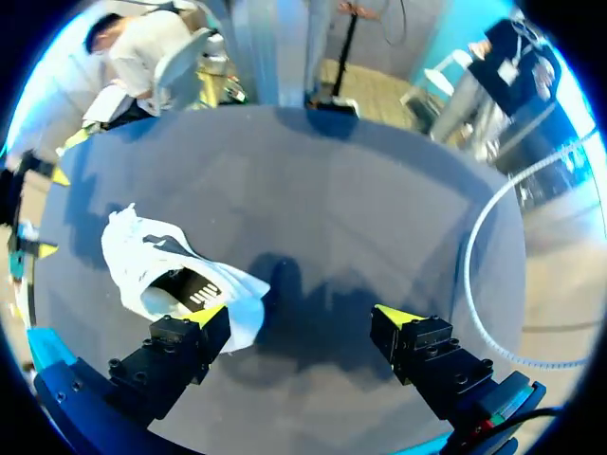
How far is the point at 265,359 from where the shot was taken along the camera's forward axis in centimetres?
22.3

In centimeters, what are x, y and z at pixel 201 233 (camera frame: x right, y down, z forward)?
(-14.3, 0.2, 26.1)

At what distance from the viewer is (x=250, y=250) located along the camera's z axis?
25.9cm

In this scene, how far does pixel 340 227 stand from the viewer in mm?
272

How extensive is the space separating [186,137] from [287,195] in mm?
235

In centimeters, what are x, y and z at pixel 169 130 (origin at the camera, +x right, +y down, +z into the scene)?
(-27.2, -20.9, 30.6)

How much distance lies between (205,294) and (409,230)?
0.967 ft

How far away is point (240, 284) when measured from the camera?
0.199 metres

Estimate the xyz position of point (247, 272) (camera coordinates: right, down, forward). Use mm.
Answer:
(-71, 53, 252)

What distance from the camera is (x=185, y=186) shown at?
278mm

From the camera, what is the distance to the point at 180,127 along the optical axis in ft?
1.010

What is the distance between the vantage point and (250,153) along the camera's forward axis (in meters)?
0.296

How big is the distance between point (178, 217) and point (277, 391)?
11.51 inches

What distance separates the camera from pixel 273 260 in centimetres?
25.7

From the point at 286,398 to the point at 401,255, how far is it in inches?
10.44

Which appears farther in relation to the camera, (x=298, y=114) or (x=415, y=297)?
(x=298, y=114)

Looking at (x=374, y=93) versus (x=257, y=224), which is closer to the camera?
(x=257, y=224)

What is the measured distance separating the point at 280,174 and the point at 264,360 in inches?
10.37

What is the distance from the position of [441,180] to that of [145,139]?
2.009 ft

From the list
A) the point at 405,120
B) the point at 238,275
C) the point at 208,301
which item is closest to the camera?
the point at 208,301

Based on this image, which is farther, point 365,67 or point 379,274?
point 365,67

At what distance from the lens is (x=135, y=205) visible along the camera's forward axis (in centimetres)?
26.6

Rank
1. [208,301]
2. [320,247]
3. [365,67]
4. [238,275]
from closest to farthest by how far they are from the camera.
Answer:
[208,301], [238,275], [320,247], [365,67]
